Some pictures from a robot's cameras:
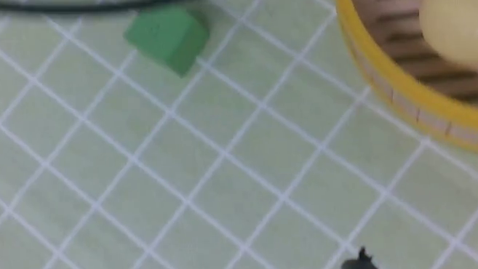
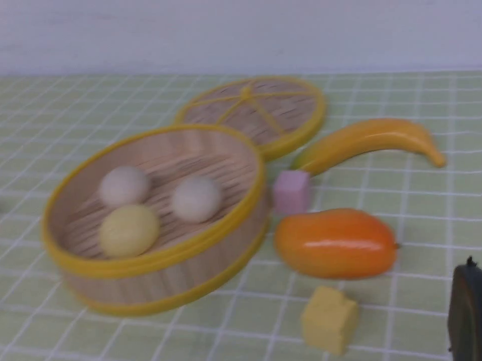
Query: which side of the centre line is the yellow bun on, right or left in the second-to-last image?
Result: right
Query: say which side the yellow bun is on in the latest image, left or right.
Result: left
